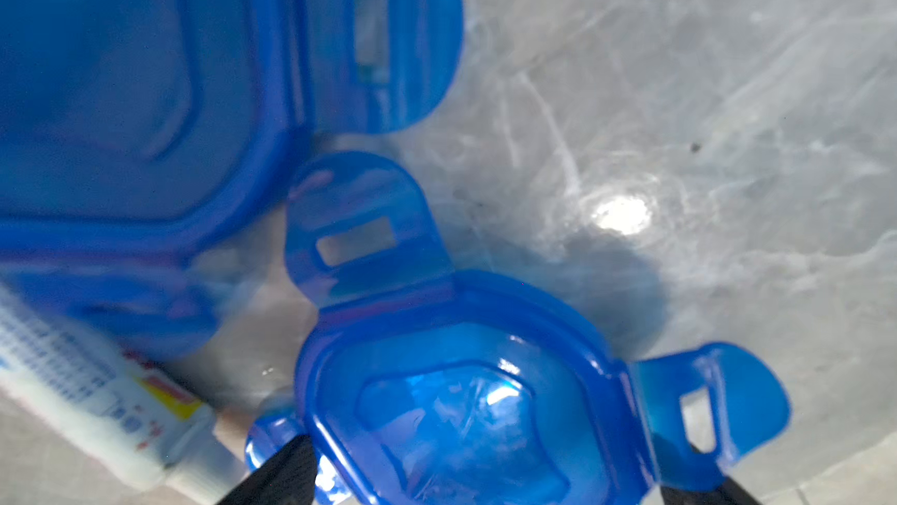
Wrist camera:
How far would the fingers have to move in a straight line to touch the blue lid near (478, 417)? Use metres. The fingertips are 0.02 metres from the blue lid near (478, 417).
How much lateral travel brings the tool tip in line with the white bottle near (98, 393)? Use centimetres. Roughly 8 centimetres left.
